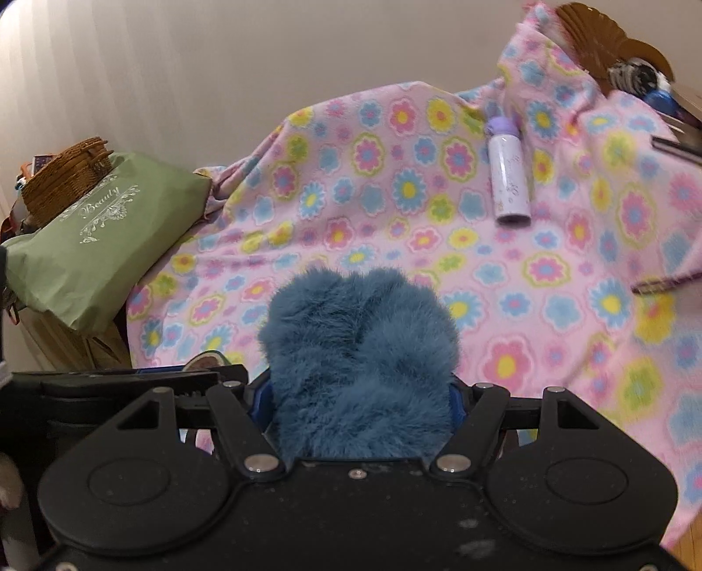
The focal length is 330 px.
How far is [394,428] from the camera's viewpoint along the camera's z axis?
0.330 feet

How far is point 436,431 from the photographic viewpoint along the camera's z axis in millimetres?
101

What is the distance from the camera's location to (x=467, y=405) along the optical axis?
0.095 meters

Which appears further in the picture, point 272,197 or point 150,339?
point 272,197

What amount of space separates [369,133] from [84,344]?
1.483 m

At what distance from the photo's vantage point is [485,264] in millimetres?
438

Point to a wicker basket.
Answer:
[66, 176]

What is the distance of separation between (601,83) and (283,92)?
0.625 meters

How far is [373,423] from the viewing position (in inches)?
4.01

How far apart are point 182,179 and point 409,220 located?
1.699 ft

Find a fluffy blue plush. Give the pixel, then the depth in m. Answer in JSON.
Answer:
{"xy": [360, 356], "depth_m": 0.119}

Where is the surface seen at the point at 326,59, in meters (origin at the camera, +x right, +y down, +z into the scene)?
(-0.068, -0.463, 0.534)

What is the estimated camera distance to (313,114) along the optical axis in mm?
568

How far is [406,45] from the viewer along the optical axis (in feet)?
1.614

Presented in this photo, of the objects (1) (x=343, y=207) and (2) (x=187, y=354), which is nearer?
(2) (x=187, y=354)

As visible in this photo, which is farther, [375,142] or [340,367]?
[375,142]

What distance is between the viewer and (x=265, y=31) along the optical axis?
19.99 inches

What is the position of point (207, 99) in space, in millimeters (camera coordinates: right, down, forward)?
(-357, -447, 610)

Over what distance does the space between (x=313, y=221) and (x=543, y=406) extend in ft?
1.898
